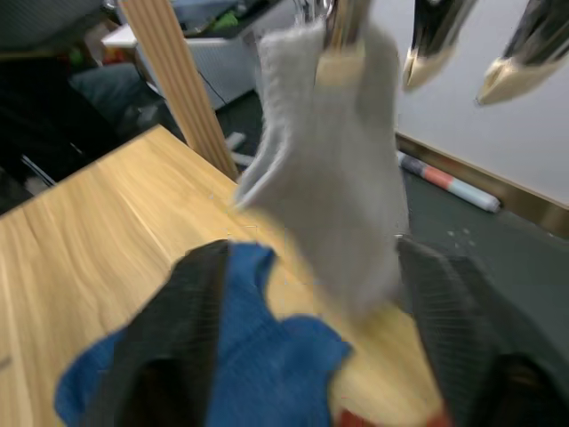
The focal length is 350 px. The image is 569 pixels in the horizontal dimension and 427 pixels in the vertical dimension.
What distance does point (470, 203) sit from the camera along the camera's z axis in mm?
1120

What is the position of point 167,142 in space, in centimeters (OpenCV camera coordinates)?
(-16.2, -9.6, 47.7)

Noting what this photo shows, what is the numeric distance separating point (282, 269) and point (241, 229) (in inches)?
2.52

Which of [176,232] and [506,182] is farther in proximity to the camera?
[506,182]

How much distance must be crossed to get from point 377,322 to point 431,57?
168 mm

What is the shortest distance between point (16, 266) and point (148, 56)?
26.6 centimetres

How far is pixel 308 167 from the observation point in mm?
150

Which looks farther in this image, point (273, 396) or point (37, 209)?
point (37, 209)

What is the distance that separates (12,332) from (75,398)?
136 millimetres

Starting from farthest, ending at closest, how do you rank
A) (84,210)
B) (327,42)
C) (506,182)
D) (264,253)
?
(506,182), (84,210), (264,253), (327,42)

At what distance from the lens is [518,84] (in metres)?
0.119

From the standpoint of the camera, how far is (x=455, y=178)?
1.136m

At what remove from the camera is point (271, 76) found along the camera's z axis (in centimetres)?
12.7

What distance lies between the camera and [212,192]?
37.4cm

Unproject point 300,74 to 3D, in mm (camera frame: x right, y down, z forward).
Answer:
(5, -51, 128)

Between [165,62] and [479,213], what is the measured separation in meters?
1.040

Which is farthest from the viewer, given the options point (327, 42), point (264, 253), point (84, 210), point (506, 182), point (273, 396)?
point (506, 182)

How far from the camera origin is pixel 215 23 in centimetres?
90.5

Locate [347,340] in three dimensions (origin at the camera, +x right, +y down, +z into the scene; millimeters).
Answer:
(41, 84, 229)

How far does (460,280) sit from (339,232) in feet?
0.360

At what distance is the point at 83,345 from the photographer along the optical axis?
278 mm

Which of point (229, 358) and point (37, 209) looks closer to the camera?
point (229, 358)

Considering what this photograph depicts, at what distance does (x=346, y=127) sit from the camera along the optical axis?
0.511 feet
